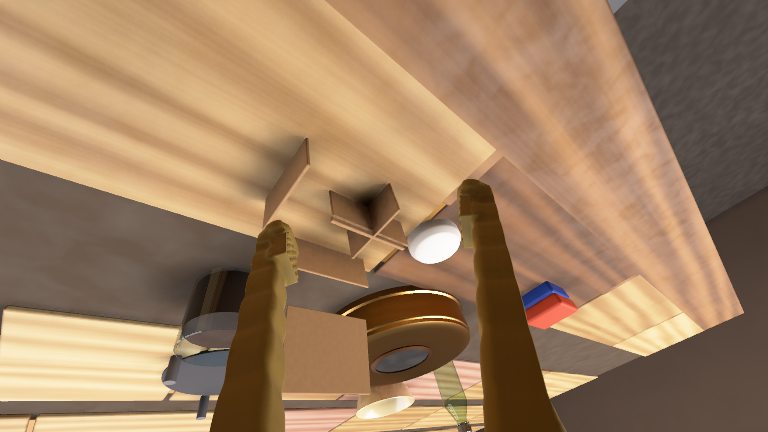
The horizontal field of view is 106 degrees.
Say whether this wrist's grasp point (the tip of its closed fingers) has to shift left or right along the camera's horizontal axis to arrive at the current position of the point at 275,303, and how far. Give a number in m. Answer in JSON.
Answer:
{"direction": "left", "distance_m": 0.034}

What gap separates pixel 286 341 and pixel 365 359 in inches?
3.50

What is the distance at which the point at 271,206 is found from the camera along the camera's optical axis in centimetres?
26.2

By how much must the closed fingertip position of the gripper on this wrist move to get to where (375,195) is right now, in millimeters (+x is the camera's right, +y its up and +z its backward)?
(-4, 24, -144)

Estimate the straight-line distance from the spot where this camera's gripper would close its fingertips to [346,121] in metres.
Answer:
0.119

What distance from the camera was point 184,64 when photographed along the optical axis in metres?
0.201

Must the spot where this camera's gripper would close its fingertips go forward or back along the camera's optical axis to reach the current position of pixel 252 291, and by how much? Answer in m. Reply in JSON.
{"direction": "back", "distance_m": 0.060}

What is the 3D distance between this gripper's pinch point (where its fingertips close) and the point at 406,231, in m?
0.198

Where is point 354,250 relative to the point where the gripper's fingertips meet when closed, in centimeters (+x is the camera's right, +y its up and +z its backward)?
(-2.7, -3.6, -14.1)

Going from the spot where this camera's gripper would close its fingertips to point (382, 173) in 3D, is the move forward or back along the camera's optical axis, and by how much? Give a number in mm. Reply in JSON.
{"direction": "forward", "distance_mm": 126}

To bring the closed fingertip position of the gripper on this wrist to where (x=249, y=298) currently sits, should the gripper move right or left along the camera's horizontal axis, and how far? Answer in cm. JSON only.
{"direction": "left", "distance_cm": 4.5}

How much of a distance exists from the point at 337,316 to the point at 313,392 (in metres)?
0.075

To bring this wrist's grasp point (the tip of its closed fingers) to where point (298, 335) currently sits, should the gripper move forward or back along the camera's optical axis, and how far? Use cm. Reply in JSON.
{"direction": "forward", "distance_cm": 9.8}

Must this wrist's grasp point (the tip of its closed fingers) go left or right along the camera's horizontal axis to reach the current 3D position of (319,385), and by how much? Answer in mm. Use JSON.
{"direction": "left", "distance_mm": 52}

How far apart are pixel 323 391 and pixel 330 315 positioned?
0.228ft

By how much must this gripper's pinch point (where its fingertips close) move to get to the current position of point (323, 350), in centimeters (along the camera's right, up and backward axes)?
(-5.3, -12.7, -10.6)

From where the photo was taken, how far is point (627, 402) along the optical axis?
2.130 metres

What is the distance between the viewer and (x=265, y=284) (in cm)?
11.6

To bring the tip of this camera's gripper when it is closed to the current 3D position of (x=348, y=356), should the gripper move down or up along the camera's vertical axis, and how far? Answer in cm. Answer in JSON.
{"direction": "down", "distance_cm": 14.0}

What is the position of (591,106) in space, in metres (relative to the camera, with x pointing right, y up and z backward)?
(0.212, 0.112, -0.298)
